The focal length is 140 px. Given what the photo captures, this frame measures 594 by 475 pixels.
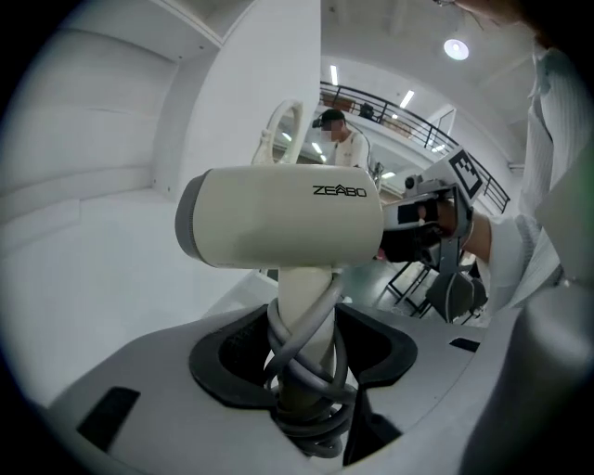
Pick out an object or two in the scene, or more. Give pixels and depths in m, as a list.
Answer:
- hair dryer (278, 226): 0.067 m

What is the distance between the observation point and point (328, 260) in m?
0.074

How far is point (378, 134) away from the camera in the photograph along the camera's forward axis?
2.683 meters

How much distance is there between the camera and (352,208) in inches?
2.72

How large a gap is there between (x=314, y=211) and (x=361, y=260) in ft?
0.131

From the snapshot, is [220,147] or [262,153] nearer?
[220,147]

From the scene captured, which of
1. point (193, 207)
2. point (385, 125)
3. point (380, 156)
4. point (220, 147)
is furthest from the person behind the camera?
point (380, 156)

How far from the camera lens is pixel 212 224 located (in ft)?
0.217

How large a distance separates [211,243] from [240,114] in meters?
0.981

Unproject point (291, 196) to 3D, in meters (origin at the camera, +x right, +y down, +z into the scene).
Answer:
(-0.004, -0.020, 0.068)

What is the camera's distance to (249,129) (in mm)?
779

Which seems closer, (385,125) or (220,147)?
(220,147)

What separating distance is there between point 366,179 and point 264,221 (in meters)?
0.062

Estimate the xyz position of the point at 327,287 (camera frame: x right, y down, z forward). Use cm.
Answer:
(1.6, 2.9, 7.7)

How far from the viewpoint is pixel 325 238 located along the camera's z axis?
6.9cm

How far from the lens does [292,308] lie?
73 millimetres

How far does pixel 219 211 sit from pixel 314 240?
0.167 ft

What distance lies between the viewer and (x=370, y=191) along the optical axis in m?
0.072
